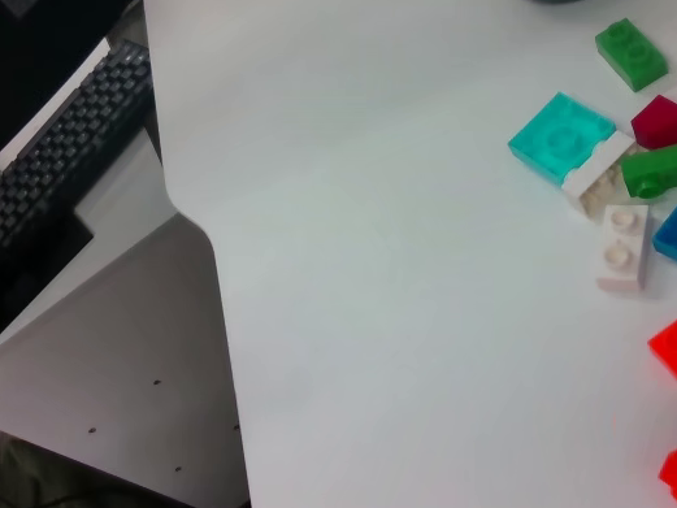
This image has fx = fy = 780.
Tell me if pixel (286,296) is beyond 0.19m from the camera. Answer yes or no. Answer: Yes.
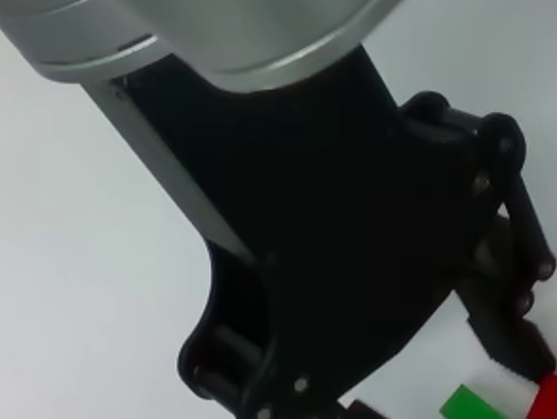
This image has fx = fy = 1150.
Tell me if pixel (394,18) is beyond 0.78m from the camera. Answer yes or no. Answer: No.
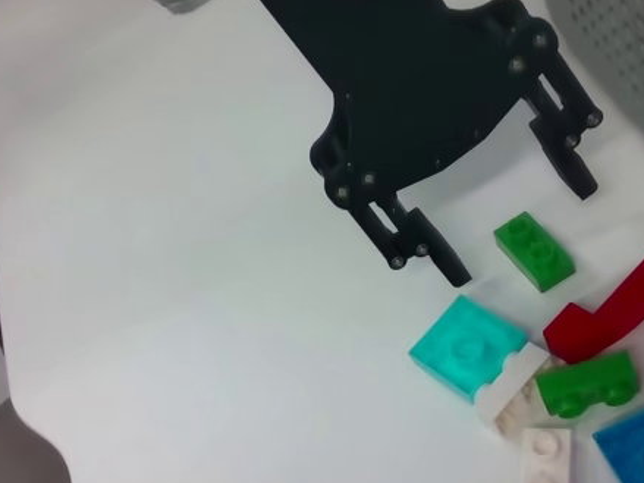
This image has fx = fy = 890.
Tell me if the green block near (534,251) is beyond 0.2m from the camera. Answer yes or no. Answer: Yes.
